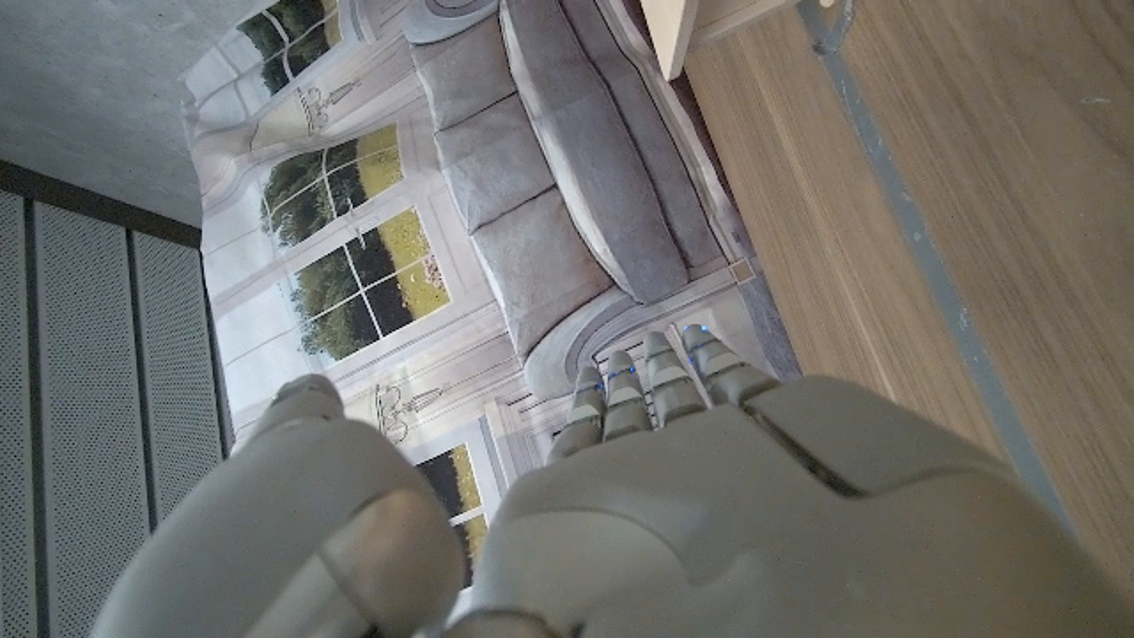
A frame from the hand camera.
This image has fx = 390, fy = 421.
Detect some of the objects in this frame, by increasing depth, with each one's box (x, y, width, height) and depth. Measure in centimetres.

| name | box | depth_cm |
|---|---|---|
| gray tape strip | [797, 0, 279, 533] | 22.2 |
| light wooden board | [687, 12, 316, 443] | 33.7 |

